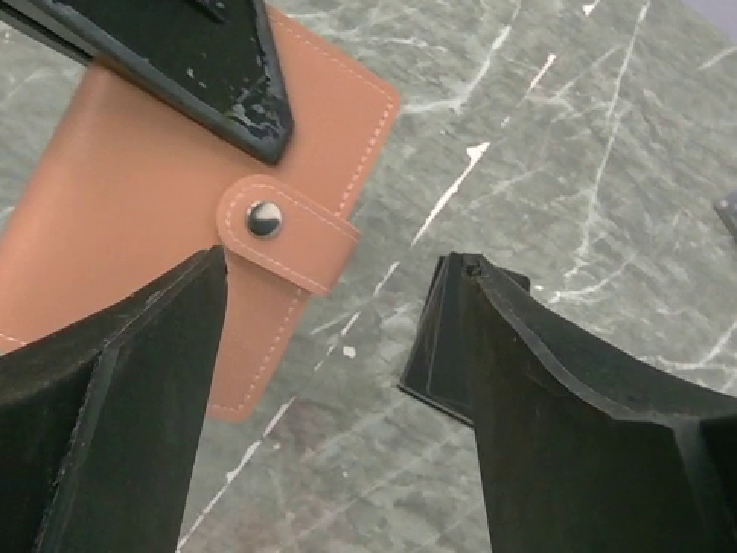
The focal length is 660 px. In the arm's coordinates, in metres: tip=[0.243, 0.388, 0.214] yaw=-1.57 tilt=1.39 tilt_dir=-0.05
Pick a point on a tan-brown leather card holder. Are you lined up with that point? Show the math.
Tan-brown leather card holder: pixel (143, 191)
Spot straight below the gripper: (302, 323)
Gap right in the image: about -0.046 m
Gap up in the image: about 0.021 m
Image right, in the arm's axes = (cos(yaw), sin(yaw)) = (cos(-1.57), sin(-1.57)) = (0.001, -1.000)
Image up, in the arm's axes = (-sin(yaw), cos(yaw)) = (1.000, 0.001)
Move = gap right * image right + gap up * image up = -0.046 * (0.001, -1.000) + 0.021 * (1.000, 0.001) = (0.021, 0.046) m
Goal = tip + move = (0.243, 0.388) + (0.021, 0.046) = (0.264, 0.434) m
Distance to move = sqrt(0.021^2 + 0.046^2) = 0.051 m
Lined up (within 0.02 m)? 0.051 >= 0.02, so no
